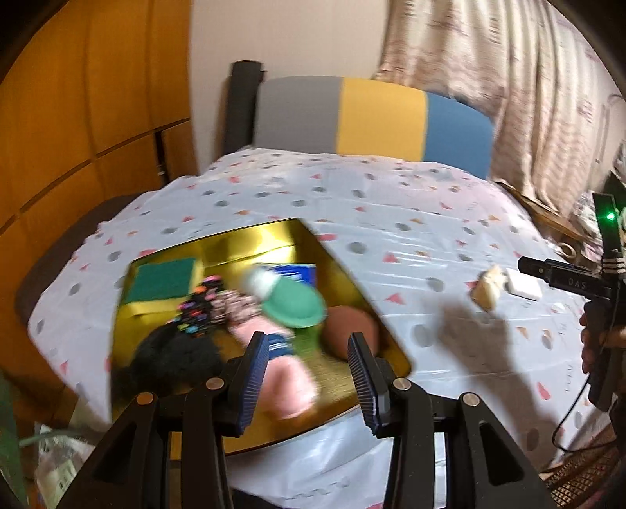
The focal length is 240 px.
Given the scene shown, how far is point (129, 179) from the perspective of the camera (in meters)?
0.78

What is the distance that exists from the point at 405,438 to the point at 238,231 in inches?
12.96

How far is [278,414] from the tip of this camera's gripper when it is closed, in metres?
0.10

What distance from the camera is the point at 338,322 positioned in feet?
0.77

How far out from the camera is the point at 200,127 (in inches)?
46.36

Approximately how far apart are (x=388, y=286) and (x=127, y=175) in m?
1.09

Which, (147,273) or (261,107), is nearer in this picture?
(147,273)

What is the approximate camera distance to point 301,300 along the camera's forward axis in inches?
9.45

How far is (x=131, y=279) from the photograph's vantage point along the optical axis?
0.27 metres

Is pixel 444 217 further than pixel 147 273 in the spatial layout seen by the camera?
Yes

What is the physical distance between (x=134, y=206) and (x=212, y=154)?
0.96 m

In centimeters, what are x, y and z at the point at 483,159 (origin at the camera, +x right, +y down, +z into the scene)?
(83.4, -53.9, 81.6)

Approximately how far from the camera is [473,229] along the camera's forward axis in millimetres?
493

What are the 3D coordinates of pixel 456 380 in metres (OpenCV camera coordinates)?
(0.171, 0.123, 0.218)

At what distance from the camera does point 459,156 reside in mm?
834

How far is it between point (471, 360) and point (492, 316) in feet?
0.37

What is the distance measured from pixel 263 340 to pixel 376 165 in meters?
0.91

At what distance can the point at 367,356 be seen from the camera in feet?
0.29

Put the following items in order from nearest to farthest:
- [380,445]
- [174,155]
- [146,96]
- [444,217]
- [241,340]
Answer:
[380,445] < [241,340] < [444,217] < [146,96] < [174,155]

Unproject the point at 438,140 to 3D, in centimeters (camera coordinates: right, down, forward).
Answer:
(57.5, -58.3, 82.2)

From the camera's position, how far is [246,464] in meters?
0.16

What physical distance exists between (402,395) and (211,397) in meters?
0.06

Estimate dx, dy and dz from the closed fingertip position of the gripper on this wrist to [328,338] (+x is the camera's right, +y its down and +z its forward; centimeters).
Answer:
(2.2, 3.2, 10.9)

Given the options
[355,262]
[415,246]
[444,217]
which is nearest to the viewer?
[355,262]

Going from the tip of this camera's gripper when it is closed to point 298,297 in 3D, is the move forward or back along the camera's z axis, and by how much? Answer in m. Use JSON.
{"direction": "forward", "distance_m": 0.110}

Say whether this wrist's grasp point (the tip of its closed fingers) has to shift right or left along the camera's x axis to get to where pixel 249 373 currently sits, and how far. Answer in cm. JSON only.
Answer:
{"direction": "left", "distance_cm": 2.1}
